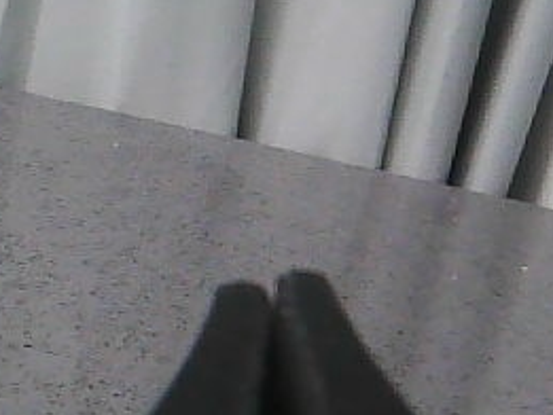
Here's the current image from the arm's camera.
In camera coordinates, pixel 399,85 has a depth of 29.8 inches.
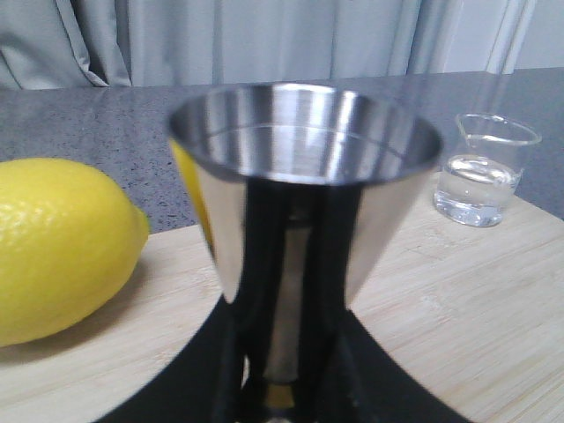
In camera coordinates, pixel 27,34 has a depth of 17.4 inches.
